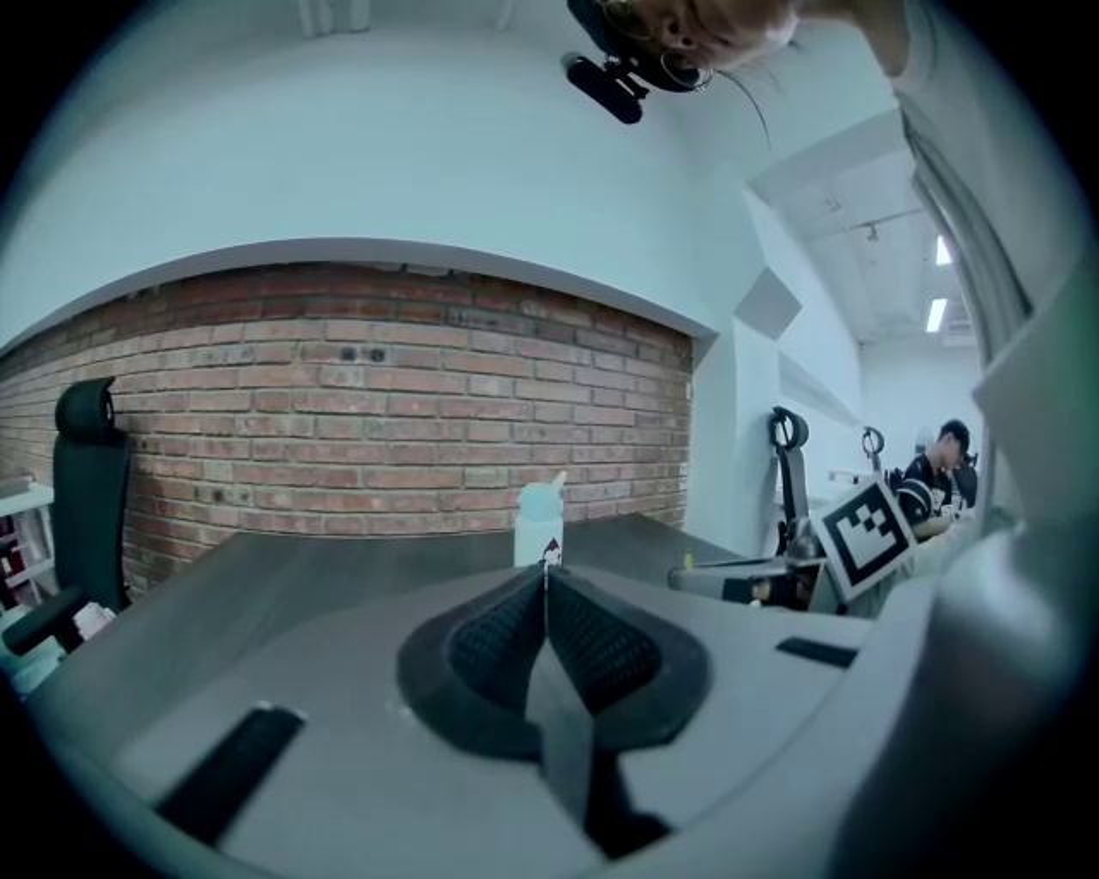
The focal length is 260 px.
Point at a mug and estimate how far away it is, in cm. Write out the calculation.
Location: (540, 531)
Opposite edges: (516, 518), (562, 520)
Size in the image = sqrt((562 - 516)^2 + (520 - 518)^2) = 46 px
Real size ≈ 7.7 cm
Depth = focal length * real size / size in the image = 260 * 7.7 / 46 = 43.5 cm
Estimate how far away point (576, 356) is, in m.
0.733
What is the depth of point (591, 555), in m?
0.546
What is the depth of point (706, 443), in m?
0.885
